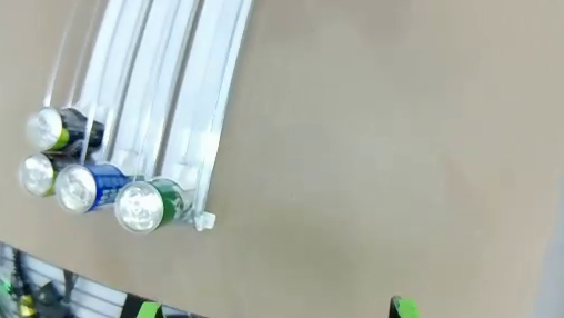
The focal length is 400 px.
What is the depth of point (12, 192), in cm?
53.7
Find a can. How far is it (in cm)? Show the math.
Pixel: (151, 205)
Edge pixels: (141, 181), (159, 226)
Apparent size = sqrt((159 - 141)**2 + (226 - 181)**2) = 48 px
Actual size ~ 4.7 cm
Distance from the camera = focal length * actual size / apparent size = 400 * 4.7 / 48 = 39.2 cm
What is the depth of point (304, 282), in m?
0.513
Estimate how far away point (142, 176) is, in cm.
50.1
